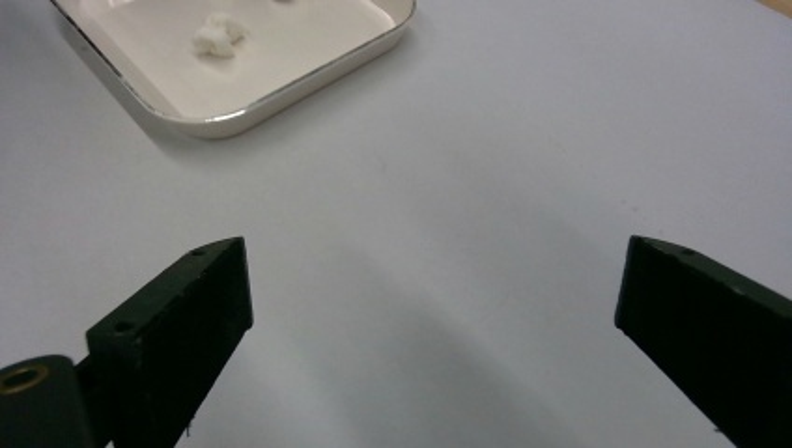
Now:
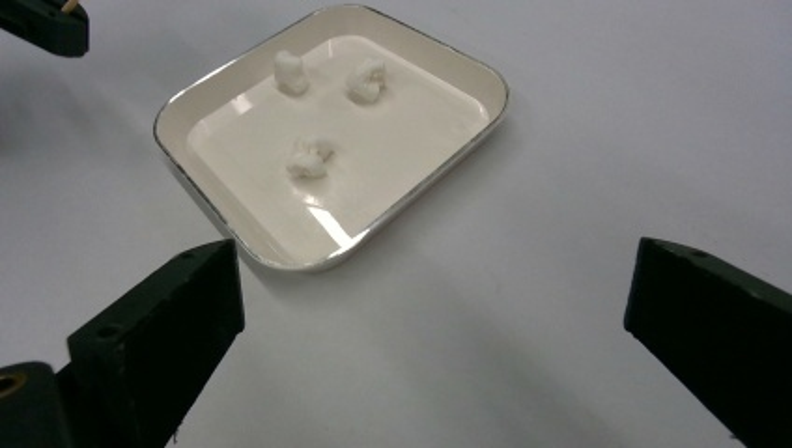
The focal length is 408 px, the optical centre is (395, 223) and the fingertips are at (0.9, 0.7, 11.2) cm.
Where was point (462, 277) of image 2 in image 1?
[352, 156]
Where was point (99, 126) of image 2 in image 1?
out of view
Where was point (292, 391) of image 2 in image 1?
[177, 236]
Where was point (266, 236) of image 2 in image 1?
[161, 98]
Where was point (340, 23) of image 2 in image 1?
out of view
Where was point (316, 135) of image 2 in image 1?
[227, 15]
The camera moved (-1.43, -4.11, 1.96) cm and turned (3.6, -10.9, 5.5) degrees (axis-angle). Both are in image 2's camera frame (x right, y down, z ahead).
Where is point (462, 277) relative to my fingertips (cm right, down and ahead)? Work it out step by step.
Same point in image 1: (352, 156)
Lens distortion: small
Corrected for the turn = (352, 156) rotated by (-3.6, 10.9, -5.5) degrees = (425, 183)
Parallax in y = 183 − 277 = -94 px
Pixels from centre = 183 − 223 = -40 px
Depth = (focal length × move down − pixels from centre × move ahead) / parallax = (408 × (-4.11) − (-40) × 1.96) / (-94) = (-1676.88 − (-78.4)) / (-94) = -1598.48 / (-94) = 17.0 cm
Right of the camera = (x − centre x) × depth / focal length = (462 − 395) × 17.0 / 408 = 2.8 cm
Down from the camera = (y − centre y) × depth / focal length = (277 − 223) × 17.0 / 408 = 2.2 cm
Offset = (right, down, depth) − fingertips = (2.8, 2.2, 17.0) − (0.9, 0.7, 11.2) = (1.9, 1.5, 5.8) cm
Between the fingers? no
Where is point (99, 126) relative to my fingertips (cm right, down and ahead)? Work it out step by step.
Same point in image 1: out of view, so can't triangulate
Depth ≈ 25.1 cm
Right of the camera ≈ -18.4 cm
Down from the camera ≈ -6.1 cm
Offset = (right, down, depth) − fingertips = (-18.4, -6.1, 25.1) − (0.9, 0.7, 11.2) = (-19.3, -6.8, 13.9) cm
Between the fingers? no
